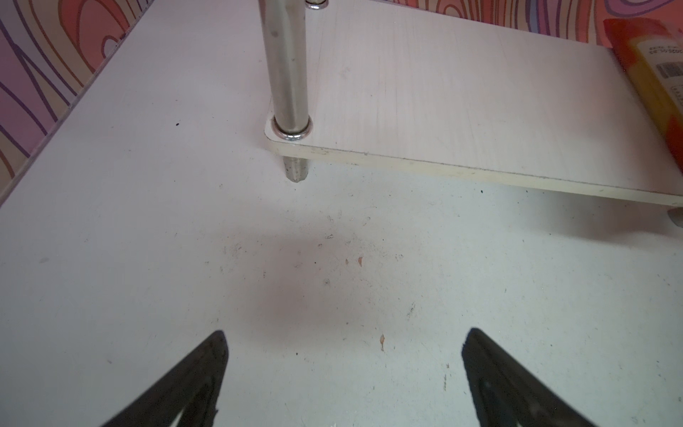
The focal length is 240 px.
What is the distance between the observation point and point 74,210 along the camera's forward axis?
204mm

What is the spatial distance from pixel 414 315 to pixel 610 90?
0.317 m

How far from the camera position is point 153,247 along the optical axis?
201 millimetres

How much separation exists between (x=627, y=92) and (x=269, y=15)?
1.260 ft

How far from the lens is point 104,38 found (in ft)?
1.071

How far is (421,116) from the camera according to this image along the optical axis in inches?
8.23

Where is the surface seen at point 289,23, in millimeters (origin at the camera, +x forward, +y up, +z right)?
(117, 86, -27)

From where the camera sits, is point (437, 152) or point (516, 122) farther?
point (516, 122)

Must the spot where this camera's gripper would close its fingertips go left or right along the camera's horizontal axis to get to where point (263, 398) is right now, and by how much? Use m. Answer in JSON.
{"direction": "left", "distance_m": 0.057}

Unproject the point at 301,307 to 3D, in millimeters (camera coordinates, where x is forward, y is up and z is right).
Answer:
(197, -75, -35)

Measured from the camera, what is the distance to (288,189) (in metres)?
0.237

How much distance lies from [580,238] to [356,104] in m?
0.278

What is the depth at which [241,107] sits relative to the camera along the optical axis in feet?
0.884

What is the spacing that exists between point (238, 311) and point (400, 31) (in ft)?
0.979

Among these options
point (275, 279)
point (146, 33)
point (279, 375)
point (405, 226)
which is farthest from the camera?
point (146, 33)

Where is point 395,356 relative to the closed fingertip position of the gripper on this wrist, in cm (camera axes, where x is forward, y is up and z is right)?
(9.8, -6.0, 4.2)

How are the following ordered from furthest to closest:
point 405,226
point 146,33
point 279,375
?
point 146,33 > point 405,226 > point 279,375

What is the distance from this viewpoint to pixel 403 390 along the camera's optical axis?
18.4 cm

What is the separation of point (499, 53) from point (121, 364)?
0.430m

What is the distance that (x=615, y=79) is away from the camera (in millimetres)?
271

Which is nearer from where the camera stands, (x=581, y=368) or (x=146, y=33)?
(x=581, y=368)

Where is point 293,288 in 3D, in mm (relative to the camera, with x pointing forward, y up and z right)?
(202, -62, -43)

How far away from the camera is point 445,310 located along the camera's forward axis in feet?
0.694

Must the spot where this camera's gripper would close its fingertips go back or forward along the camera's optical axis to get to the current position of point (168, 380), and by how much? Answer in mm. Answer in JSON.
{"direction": "back", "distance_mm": 23}

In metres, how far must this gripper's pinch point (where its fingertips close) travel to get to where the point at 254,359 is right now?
0.121

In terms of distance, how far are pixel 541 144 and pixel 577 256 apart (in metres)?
0.127

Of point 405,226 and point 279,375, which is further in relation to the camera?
point 405,226
